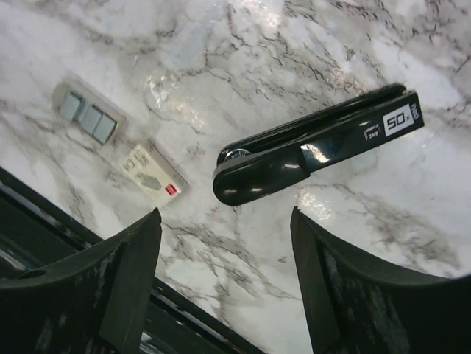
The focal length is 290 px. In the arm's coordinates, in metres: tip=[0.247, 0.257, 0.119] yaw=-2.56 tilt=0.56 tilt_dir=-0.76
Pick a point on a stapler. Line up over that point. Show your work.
Stapler: at (262, 164)
Spot straight below the gripper: (237, 187)
Gap right in the picture ≈ 0.016 m
Gap up in the picture ≈ 0.015 m
Picture right, in the arm's axes = (cos(yaw), sin(yaw)) = (cos(-2.56), sin(-2.56)) = (-0.836, -0.549)
Picture up, in the arm's axes = (-sin(yaw), cos(yaw)) = (0.549, -0.836)
Move = gap right × picture right + gap up × picture up = 0.016 × (-0.836, -0.549) + 0.015 × (0.549, -0.836) = (-0.005, -0.021) m
Goal = tip + move = (0.247, 0.257) + (-0.005, -0.021) = (0.242, 0.236) m
Distance to move = √((-0.005)² + (-0.021)²) = 0.022 m
Lined up already (within 0.02 m)? 0.022 ≥ 0.02, so no
